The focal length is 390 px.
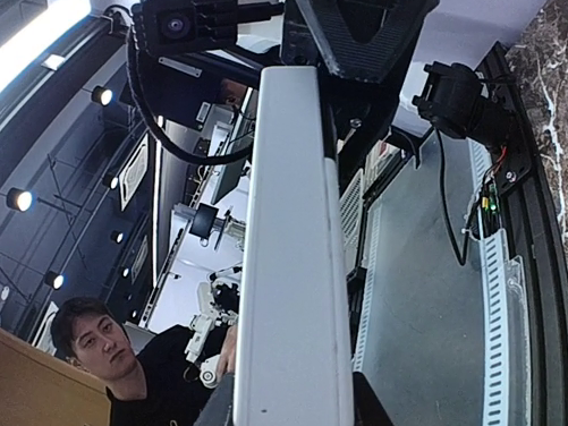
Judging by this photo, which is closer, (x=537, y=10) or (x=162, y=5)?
(x=162, y=5)

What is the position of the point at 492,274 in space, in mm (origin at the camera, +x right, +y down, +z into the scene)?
(256, 79, 428)

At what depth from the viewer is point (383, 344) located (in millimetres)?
644

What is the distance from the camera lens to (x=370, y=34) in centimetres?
12.3

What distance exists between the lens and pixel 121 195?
457.7cm

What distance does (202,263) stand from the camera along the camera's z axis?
3.638 m

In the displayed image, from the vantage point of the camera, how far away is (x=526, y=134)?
1.438ft

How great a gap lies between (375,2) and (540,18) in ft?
1.751

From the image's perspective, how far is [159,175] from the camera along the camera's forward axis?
4780mm

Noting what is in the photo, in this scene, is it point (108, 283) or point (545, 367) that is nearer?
point (545, 367)

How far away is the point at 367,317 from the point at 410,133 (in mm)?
399

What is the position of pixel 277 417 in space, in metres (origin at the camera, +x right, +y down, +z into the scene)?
(-0.002, 0.041, 0.070)

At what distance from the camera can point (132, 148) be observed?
15.380ft

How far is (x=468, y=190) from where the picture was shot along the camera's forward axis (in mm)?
546

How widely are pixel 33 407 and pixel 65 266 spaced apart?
283.4 cm

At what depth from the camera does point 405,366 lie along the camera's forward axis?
1.783 ft

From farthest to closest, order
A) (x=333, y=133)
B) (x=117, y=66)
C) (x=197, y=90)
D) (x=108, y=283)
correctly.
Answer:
1. (x=108, y=283)
2. (x=117, y=66)
3. (x=197, y=90)
4. (x=333, y=133)

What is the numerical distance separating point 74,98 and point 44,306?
96.00 inches

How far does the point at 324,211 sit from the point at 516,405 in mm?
357

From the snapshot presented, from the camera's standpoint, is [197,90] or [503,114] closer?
[503,114]

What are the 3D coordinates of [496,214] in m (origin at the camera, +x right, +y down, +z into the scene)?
(0.280, 0.005, 0.462)

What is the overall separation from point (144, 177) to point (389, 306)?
4.892m

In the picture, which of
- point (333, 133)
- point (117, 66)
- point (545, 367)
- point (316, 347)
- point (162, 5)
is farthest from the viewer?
point (117, 66)
